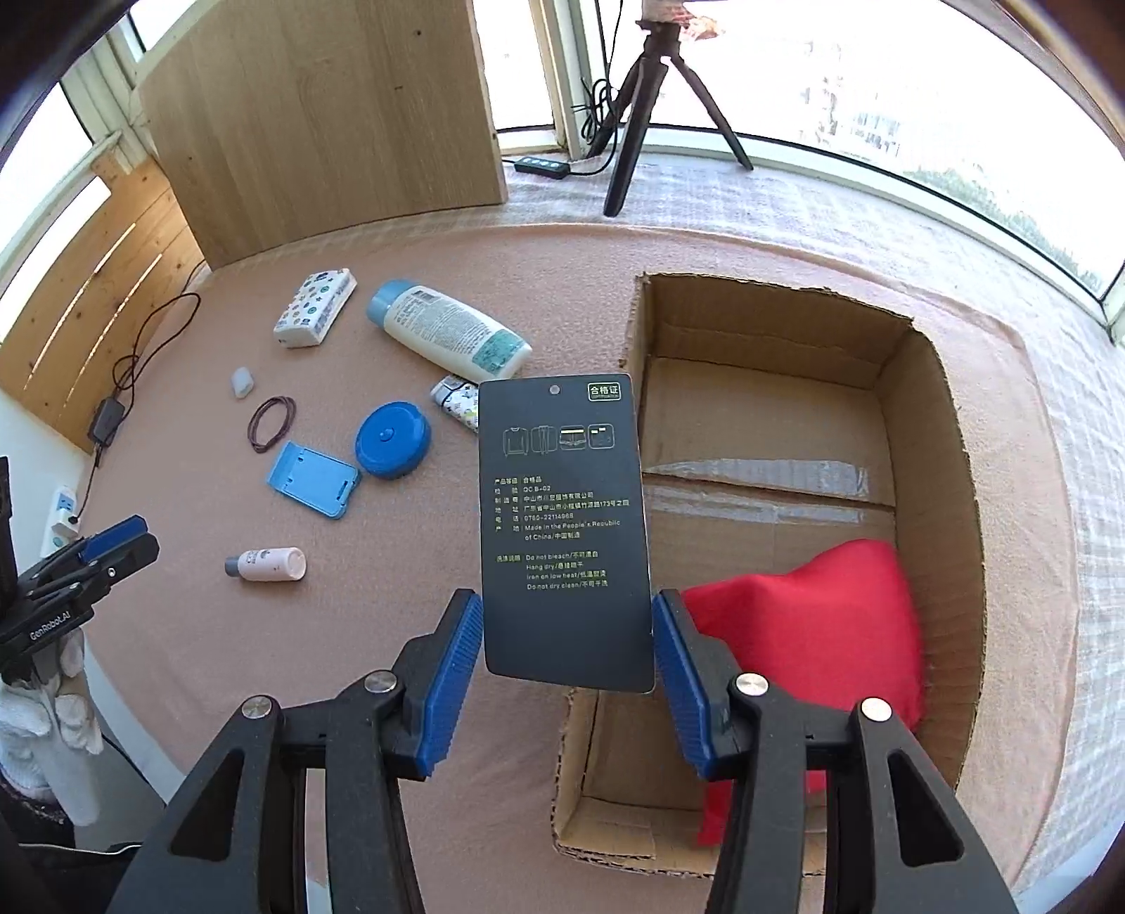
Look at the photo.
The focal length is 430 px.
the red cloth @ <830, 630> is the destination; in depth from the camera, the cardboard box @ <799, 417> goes closer
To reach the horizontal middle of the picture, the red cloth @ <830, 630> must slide left.
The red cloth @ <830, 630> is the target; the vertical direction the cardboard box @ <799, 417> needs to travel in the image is down.
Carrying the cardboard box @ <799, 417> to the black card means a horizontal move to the left in the frame.
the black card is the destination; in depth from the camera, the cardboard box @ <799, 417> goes closer
